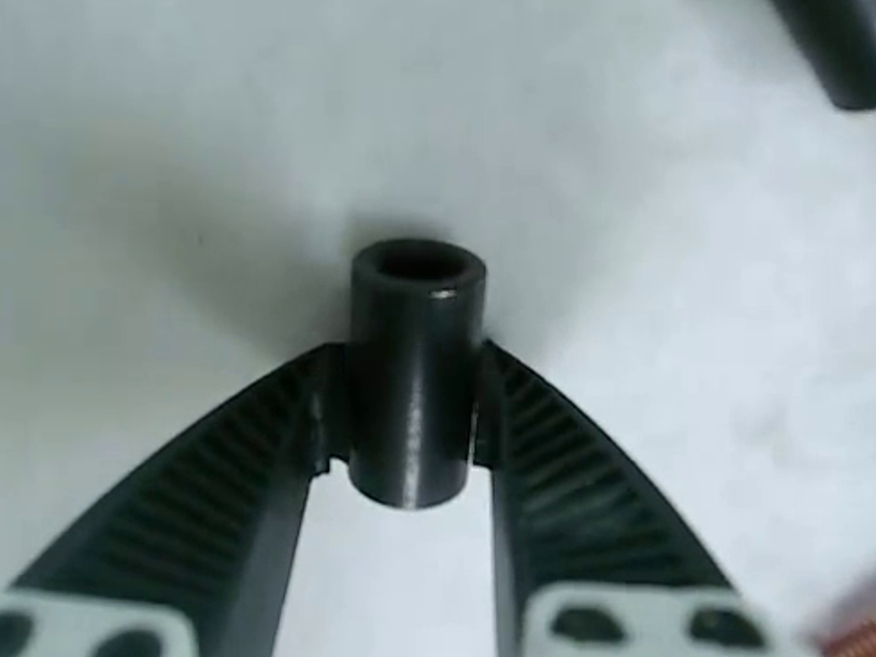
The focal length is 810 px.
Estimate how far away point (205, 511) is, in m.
0.097
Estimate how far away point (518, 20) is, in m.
0.124
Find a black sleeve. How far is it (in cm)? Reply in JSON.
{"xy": [416, 310], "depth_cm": 11.8}
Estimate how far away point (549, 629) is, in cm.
7.4
